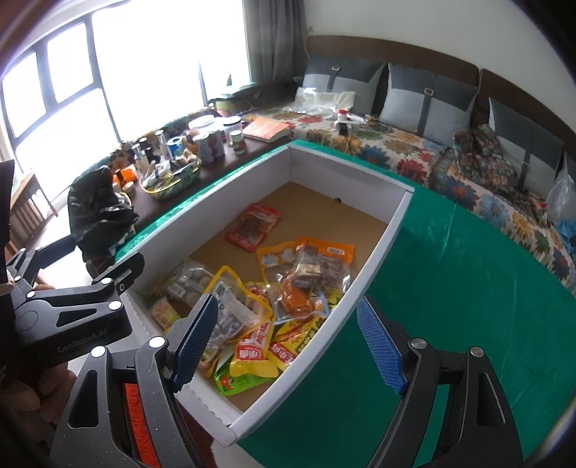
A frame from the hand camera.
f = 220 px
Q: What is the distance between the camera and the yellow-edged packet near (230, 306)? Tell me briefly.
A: Roughly 26.1 cm from the viewpoint.
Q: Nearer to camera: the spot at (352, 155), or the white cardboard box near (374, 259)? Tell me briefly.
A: Going with the white cardboard box near (374, 259).
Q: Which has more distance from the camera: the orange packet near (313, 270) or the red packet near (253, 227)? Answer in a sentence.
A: The more distant is the red packet.
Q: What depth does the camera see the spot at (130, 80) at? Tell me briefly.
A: Somewhere near 117.7 cm.
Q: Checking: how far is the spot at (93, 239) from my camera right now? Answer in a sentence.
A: I'd estimate 44.9 cm.
